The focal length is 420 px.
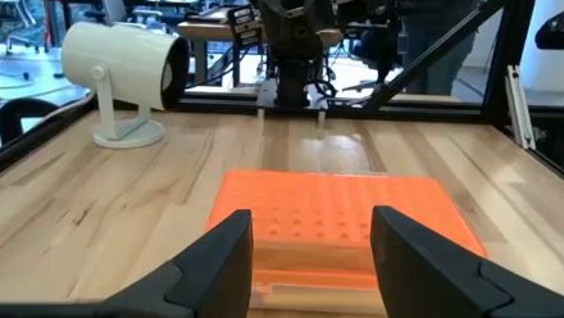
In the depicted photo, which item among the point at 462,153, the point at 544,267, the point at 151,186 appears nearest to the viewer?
the point at 544,267

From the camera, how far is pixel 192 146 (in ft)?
1.988

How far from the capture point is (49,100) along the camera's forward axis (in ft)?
2.121

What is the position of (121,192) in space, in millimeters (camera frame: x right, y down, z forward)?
(-184, 39, 473)

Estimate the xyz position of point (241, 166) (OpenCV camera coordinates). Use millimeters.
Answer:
(-54, 9, 550)

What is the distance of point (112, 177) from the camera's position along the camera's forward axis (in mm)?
510

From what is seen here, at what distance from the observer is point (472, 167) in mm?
573

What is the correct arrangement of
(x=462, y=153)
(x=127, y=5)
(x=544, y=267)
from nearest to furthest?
(x=544, y=267)
(x=462, y=153)
(x=127, y=5)

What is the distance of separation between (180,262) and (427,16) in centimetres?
202.0

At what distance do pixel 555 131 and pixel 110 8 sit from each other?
337.3 centimetres

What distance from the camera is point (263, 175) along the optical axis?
382mm

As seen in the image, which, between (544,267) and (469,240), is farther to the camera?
(544,267)

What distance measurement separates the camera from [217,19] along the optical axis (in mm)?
2170

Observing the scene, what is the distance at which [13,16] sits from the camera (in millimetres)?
4504

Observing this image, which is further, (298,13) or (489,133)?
(489,133)

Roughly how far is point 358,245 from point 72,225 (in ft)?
0.949

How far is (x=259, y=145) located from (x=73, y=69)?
0.923 ft

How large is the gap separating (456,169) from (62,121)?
599 millimetres

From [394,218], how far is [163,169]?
472mm

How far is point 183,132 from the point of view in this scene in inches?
26.03

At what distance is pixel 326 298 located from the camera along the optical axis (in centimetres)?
32.7

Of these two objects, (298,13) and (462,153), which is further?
(462,153)

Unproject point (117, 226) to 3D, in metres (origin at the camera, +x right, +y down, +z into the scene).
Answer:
(-0.164, 0.067, 0.412)
